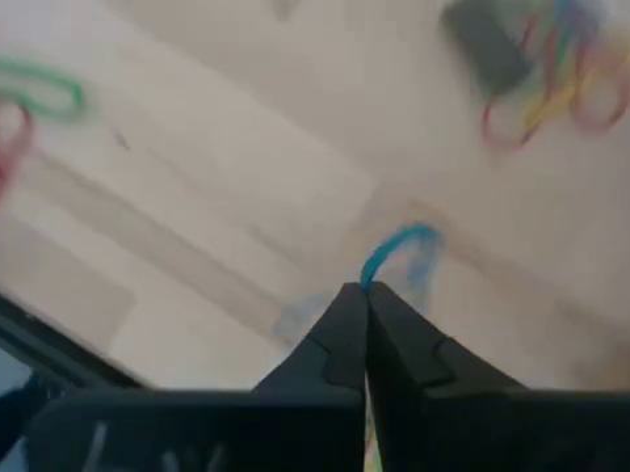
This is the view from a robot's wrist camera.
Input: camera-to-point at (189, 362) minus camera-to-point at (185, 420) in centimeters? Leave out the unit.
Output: 23.2
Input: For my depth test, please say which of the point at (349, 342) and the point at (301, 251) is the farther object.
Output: point at (301, 251)
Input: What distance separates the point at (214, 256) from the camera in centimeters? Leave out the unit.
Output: 25.9
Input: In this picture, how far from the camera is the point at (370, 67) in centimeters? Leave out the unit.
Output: 24.3
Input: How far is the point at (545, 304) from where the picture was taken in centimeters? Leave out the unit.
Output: 24.9
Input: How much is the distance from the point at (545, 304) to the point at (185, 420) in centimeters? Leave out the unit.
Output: 26.0
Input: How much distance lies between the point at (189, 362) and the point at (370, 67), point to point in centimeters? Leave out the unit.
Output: 20.8
